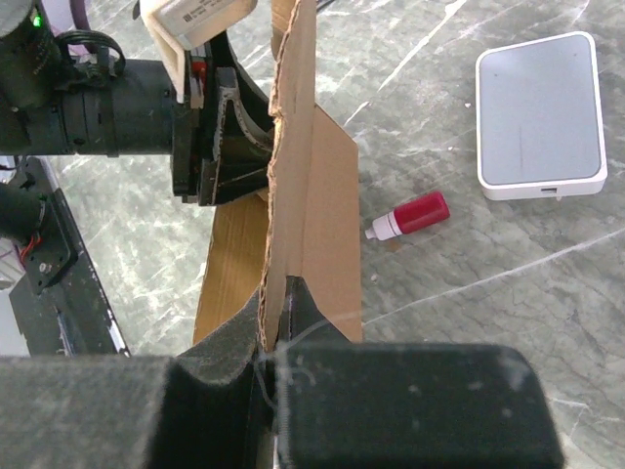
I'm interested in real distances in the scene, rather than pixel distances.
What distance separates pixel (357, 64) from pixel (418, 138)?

3.8 inches

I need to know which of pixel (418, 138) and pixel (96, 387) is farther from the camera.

pixel (418, 138)

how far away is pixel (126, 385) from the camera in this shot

1.3 inches

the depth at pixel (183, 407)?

1.5 inches

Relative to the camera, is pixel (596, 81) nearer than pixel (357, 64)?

yes

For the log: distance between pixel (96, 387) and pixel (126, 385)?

0.1 inches

